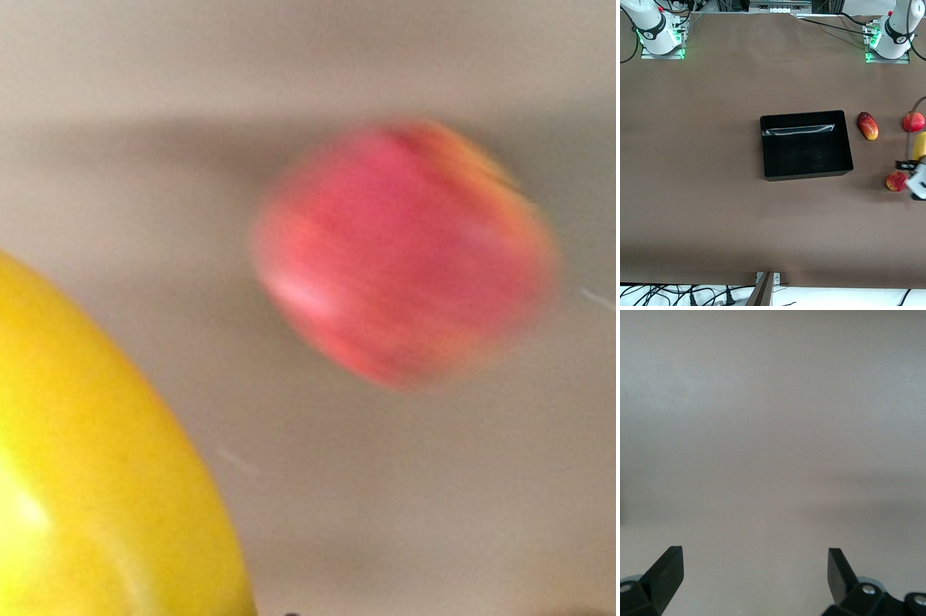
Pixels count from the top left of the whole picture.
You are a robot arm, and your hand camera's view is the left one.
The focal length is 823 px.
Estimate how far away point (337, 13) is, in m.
0.245
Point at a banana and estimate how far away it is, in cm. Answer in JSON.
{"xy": [19, 490], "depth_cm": 9.7}
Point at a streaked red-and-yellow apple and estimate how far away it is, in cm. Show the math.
Location: (407, 255)
Endpoints: (306, 335), (503, 171)
Size in pixels = √((503 − 306)² + (335 − 171)²) = 256 px
Physical size ≈ 7.0 cm
Depth = focal length × physical size ÷ size in pixels = 823 × 7.0 ÷ 256 = 22.5 cm
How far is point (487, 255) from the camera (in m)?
0.216
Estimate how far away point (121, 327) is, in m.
0.302
